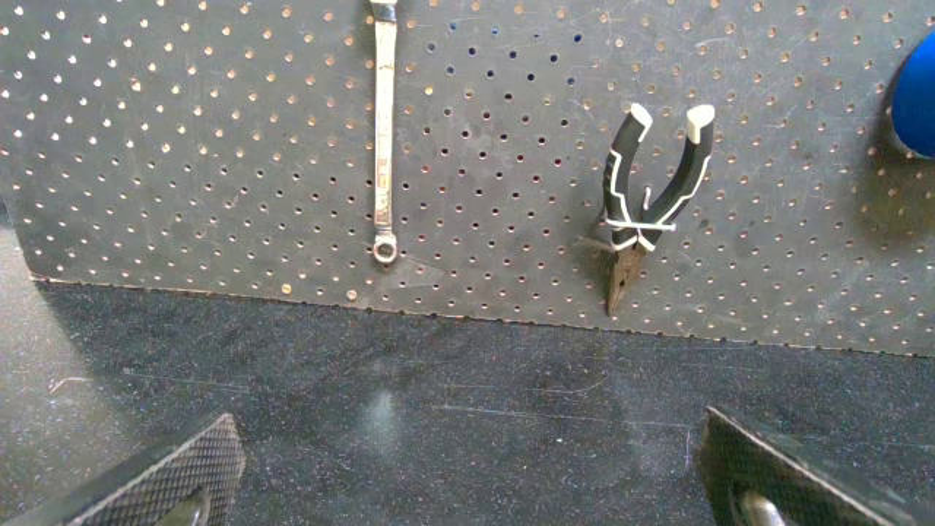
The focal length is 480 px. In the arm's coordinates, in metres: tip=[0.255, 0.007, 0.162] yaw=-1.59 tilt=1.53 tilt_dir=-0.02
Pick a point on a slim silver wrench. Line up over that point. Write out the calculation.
Slim silver wrench: pixel (383, 123)
Spot straight below the gripper: below the image
Error right in the image: about -0.065 m
Error up in the image: about 0.244 m
Image right, in the arm's axes = (cos(yaw), sin(yaw)) = (cos(-1.59), sin(-1.59)) = (-0.019, -1.000)
Image up, in the arm's axes = (-sin(yaw), cos(yaw)) = (1.000, -0.019)
Move = error right * image right + error up * image up = -0.065 * (-0.019, -1.000) + 0.244 * (1.000, -0.019) = (0.245, 0.060) m
Goal = tip + move = (0.255, 0.007) + (0.245, 0.060) = (0.500, 0.067) m
Length of the move = sqrt(0.245^2 + 0.060^2) = 0.252 m
Lined up before the move (within 0.02 m)? 0.252 >= 0.02, so no
